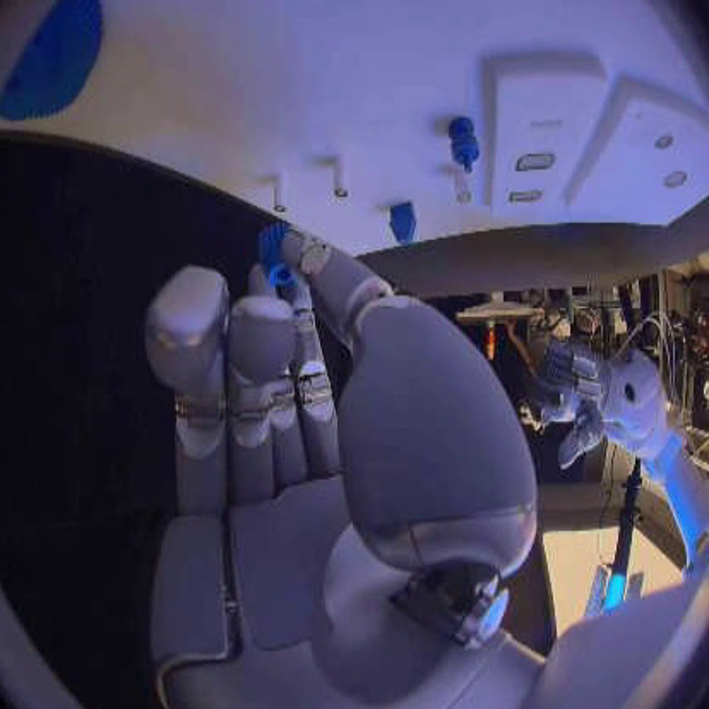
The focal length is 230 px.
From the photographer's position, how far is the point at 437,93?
0.228 ft

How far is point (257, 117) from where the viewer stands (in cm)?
7.6

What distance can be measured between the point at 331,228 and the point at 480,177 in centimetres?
13.2

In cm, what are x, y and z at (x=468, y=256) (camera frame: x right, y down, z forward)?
(15.1, -10.3, 27.2)

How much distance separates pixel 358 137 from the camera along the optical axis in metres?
0.098

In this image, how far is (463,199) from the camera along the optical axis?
12.2cm

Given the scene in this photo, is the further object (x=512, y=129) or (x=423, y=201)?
(x=423, y=201)

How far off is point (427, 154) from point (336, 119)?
2.21 inches

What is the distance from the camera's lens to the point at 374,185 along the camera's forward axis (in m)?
0.141

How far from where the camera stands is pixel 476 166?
112 millimetres

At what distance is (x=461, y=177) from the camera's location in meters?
0.115

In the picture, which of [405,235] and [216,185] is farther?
[405,235]

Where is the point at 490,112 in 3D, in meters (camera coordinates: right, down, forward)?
(0.064, -0.088, 0.071)

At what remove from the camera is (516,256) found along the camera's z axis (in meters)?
0.257

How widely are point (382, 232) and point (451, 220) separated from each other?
0.218 feet

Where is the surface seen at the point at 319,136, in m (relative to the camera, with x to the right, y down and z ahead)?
(-0.017, -0.088, 0.094)

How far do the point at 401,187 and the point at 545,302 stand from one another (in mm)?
1533

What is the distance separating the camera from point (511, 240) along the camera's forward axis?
21.3cm

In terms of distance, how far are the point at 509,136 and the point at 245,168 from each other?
0.470 ft

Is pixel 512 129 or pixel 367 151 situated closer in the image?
pixel 512 129

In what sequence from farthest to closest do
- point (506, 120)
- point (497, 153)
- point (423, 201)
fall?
point (423, 201) > point (497, 153) > point (506, 120)

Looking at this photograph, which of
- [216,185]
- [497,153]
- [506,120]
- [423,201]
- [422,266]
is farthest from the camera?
[422,266]

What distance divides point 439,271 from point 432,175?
23.5 centimetres
